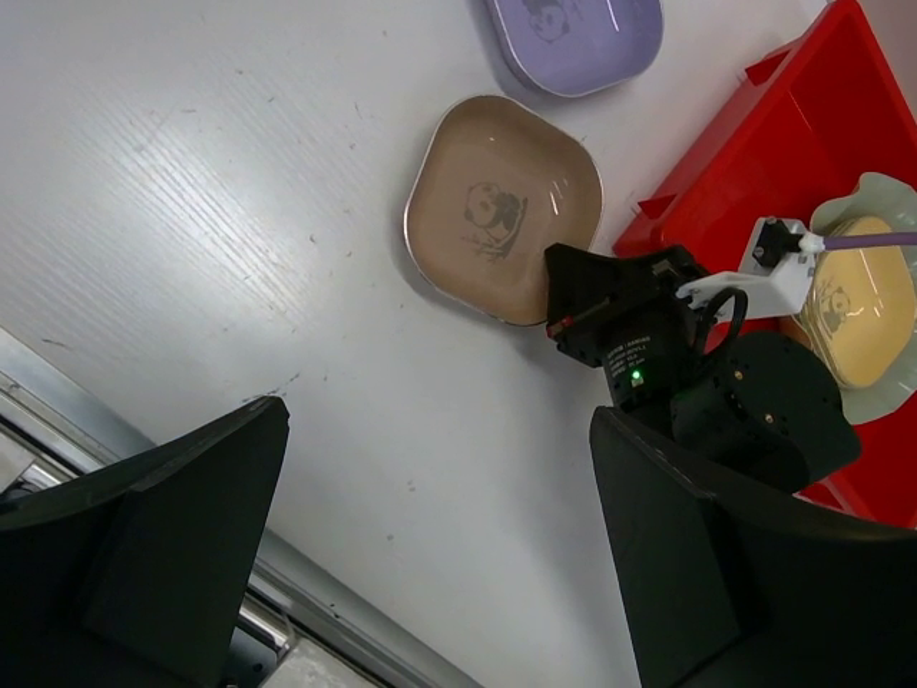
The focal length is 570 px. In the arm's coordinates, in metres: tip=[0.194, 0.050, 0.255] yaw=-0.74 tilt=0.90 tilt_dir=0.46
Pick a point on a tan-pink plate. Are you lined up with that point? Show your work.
Tan-pink plate: pixel (507, 187)
Going straight down, the gripper lands at: (297, 351)
Offset right in the picture ~ 0.153 m
Offset up in the picture ~ 0.122 m
Picture right, in the arm's axes = (cos(yaw), sin(yaw)) = (cos(-0.74), sin(-0.74)) = (0.738, -0.674)
Picture up, in the arm's axes = (-sin(yaw), cos(yaw)) = (0.674, 0.738)
Move = offset right * picture right + offset up * picture up = 0.153 * (0.738, -0.674) + 0.122 * (0.674, 0.738) = (0.195, -0.013) m
Target = tip + move = (0.194, 0.050) + (0.195, -0.013) = (0.389, 0.037) m
Length of the move = sqrt(0.195**2 + (-0.013)**2) = 0.195 m
Lined up (within 0.02 m)? 0.195 >= 0.02, so no
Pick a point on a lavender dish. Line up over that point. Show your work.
Lavender dish: pixel (570, 49)
Going straight down, the gripper lands at: (297, 351)
Offset right in the picture ~ 0.204 m
Offset up in the picture ~ 0.231 m
Picture right, in the arm's axes = (cos(yaw), sin(yaw)) = (cos(-0.74), sin(-0.74)) = (0.738, -0.674)
Picture up, in the arm's axes = (-sin(yaw), cos(yaw)) = (0.674, 0.738)
Move = offset right * picture right + offset up * picture up = 0.204 * (0.738, -0.674) + 0.231 * (0.674, 0.738) = (0.306, 0.033) m
Target = tip + move = (0.194, 0.050) + (0.306, 0.033) = (0.500, 0.083) m
Length of the move = sqrt(0.306**2 + 0.033**2) = 0.308 m
Lined up to begin with (within 0.02 m)? 0.308 >= 0.02, so no
